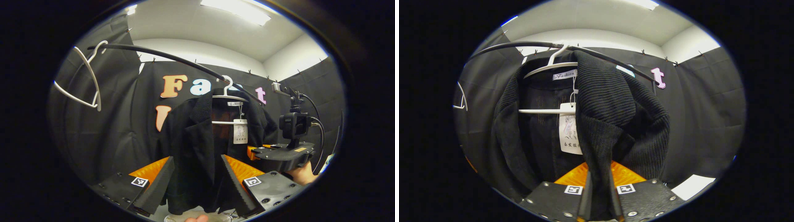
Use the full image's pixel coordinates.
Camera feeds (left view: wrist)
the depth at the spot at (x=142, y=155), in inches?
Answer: 30.3 in
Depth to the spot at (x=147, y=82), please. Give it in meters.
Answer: 1.008 m
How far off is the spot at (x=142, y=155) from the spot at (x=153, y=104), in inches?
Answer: 24.3 in
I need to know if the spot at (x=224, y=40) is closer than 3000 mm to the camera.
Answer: Yes
